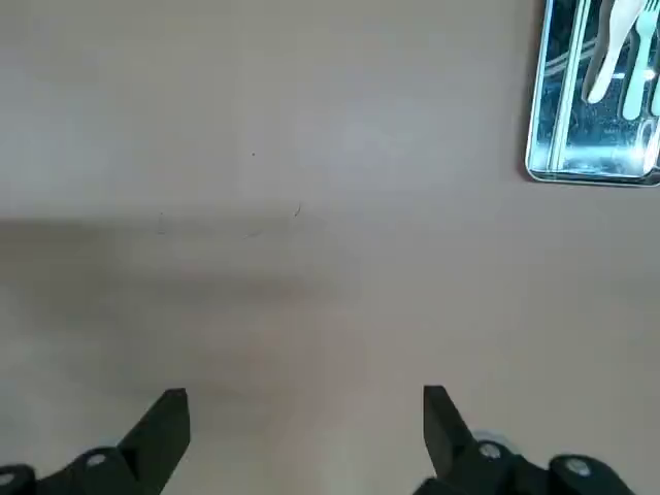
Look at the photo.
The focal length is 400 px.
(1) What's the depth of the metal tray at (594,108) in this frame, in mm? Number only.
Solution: 538
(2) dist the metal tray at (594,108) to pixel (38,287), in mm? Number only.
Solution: 824
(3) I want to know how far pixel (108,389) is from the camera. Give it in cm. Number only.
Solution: 60.7
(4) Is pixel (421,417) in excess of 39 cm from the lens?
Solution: yes
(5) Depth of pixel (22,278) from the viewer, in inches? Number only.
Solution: 22.7
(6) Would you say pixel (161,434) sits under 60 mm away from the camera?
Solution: no
